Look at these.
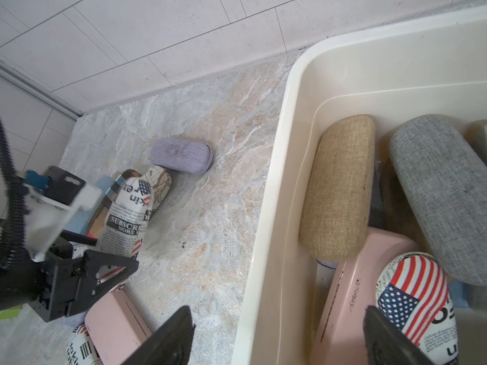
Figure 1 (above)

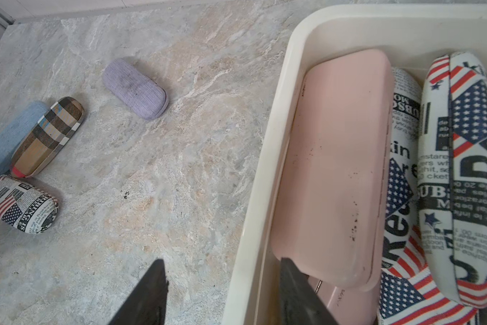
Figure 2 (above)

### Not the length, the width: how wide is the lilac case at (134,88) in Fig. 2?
2.4 inches

